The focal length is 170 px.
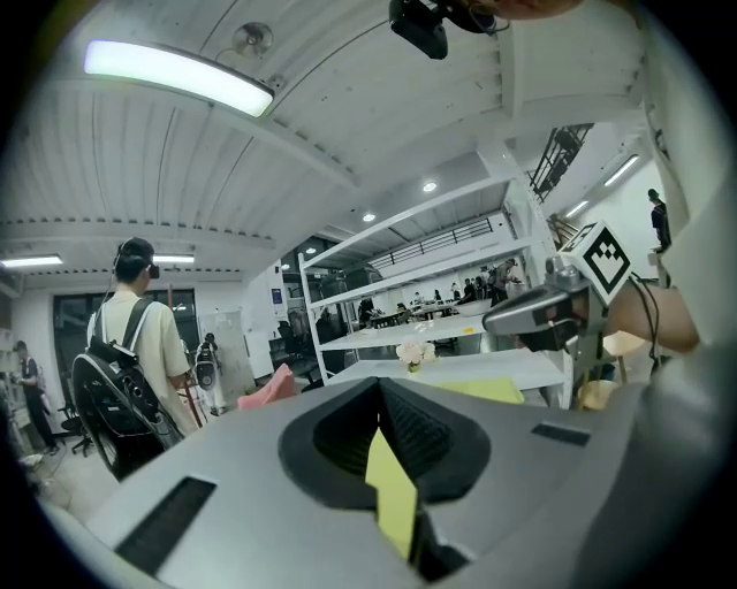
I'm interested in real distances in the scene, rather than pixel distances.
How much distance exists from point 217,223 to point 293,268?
156.19 inches

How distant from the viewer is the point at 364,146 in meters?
1.501

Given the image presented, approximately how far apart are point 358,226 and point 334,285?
21.557 feet

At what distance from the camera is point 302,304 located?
558.6cm

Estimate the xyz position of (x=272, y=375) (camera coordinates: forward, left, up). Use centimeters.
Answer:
(362.2, 238.0, -199.2)

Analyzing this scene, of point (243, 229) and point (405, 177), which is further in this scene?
point (243, 229)

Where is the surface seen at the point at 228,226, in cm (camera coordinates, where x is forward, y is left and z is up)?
(206.9, 213.0, 100.6)

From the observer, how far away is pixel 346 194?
81.58 inches

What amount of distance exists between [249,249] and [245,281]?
1.727 meters

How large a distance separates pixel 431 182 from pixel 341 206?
202.28 inches

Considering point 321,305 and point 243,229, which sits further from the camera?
point 243,229

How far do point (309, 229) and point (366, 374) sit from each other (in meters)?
2.201

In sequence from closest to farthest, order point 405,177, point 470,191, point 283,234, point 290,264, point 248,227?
point 470,191 < point 405,177 < point 248,227 < point 283,234 < point 290,264

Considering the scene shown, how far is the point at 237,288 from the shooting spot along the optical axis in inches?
146.71

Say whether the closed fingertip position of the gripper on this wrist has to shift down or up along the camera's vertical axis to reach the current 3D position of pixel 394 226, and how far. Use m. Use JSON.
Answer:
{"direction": "up", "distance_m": 0.586}

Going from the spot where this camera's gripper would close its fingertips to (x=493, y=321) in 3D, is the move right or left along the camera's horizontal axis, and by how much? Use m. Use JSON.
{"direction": "right", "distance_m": 0.141}

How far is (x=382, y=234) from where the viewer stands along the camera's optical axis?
55.70 inches

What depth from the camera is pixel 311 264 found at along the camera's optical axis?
1.645 metres

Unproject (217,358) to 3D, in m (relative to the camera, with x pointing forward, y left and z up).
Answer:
(2.720, 3.134, -1.331)

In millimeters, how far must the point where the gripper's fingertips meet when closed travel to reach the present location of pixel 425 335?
1088

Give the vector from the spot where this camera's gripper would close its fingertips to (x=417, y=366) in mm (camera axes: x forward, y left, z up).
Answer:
(524, -171, -232)

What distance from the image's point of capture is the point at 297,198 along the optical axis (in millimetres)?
2055

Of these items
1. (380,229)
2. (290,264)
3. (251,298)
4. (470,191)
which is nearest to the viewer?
(470,191)

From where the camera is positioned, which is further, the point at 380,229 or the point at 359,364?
the point at 359,364

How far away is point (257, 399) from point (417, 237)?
239.9 centimetres

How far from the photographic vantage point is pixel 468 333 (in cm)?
96.2

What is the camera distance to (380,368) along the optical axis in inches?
67.66
